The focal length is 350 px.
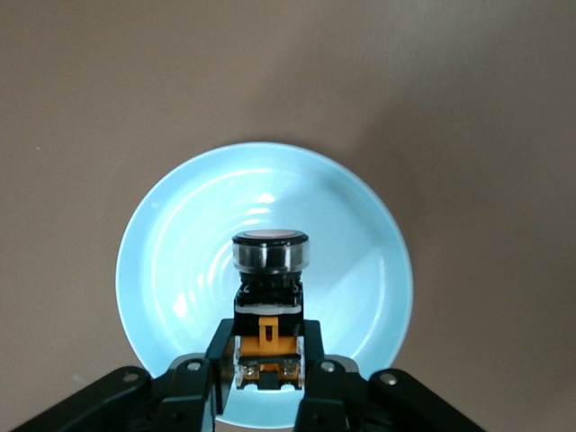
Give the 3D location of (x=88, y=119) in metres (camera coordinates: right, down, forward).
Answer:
(-0.133, -0.066, 0.227)

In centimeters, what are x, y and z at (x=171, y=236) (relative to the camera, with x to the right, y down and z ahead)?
(-7.8, 1.1, 22.7)

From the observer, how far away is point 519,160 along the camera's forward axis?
218mm

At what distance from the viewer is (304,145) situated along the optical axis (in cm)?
22.3

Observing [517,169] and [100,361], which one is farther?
[100,361]

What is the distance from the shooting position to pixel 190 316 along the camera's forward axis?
23.6 cm

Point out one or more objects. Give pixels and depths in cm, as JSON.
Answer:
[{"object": "black-capped orange switch", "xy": [268, 288], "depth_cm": 14.5}]

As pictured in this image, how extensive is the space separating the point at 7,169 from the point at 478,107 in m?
0.311

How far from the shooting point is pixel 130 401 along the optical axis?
0.337 feet

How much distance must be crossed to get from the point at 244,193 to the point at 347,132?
7.6cm

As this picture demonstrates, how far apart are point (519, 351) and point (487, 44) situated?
0.660 feet

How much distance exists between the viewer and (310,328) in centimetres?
15.0

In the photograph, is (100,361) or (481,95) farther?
(100,361)

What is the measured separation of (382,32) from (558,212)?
0.160 meters

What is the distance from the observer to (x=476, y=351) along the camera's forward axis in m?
0.238

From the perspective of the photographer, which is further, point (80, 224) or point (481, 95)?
point (80, 224)

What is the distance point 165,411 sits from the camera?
0.088 meters

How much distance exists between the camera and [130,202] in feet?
0.768
